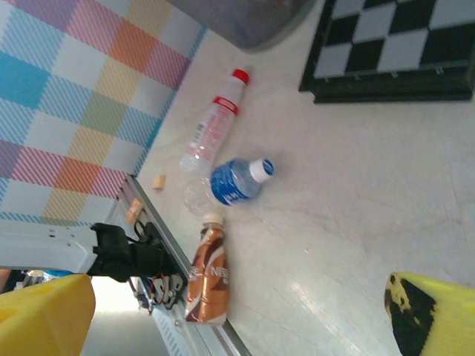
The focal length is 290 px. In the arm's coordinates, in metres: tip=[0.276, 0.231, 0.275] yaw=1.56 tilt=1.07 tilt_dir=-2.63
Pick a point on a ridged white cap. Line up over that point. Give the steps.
Ridged white cap: at (261, 168)
Where the gripper would land: (425, 296)
Error right in the image ≈ -0.147 m
Error up in the image ≈ 0.163 m
Image right, in the arm's axes = (cos(yaw), sin(yaw)) = (cos(1.56), sin(1.56)) = (0.011, 1.000)
Image up, in the arm's axes = (-sin(yaw), cos(yaw)) = (-1.000, 0.011)
Move = error right * image right + error up * image up = -0.147 * (0.011, 1.000) + 0.163 * (-1.000, 0.011) = (-0.165, -0.145) m
Target = tip + move = (0.276, 0.231) + (-0.165, -0.145) = (0.111, 0.086) m
Distance to move = sqrt((-0.165)^2 + (-0.145)^2) = 0.220 m
Lined up to begin with (within 0.02 m)? 0.220 >= 0.02, so no
